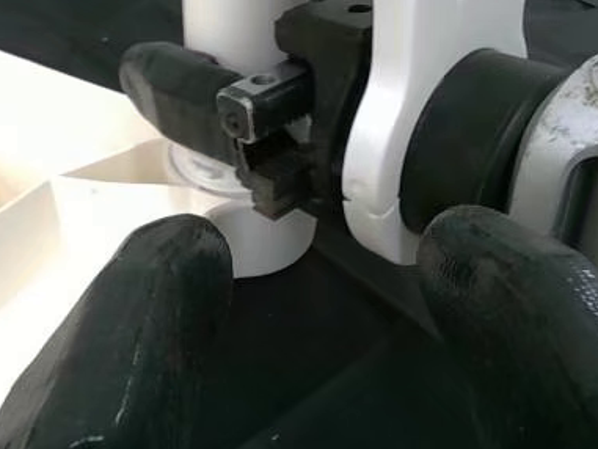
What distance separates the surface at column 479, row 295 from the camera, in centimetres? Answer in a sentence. The image puts the surface at column 479, row 295 at a depth of 8.2 centimeters.
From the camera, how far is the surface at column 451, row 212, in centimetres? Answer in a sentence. As far as I can tell, the surface at column 451, row 212 is 9.5 centimeters from the camera.
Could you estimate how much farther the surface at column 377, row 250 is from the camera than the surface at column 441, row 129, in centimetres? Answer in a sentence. Compared with the surface at column 441, row 129, the surface at column 377, row 250 is farther from the lens by 2.0 centimeters.
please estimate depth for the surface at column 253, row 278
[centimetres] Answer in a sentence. Seen from the camera, the surface at column 253, row 278 lies at a depth of 23.1 centimeters.
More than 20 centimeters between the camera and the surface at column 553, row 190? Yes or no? No.
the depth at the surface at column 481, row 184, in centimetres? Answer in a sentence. The depth of the surface at column 481, row 184 is 11.9 centimeters.
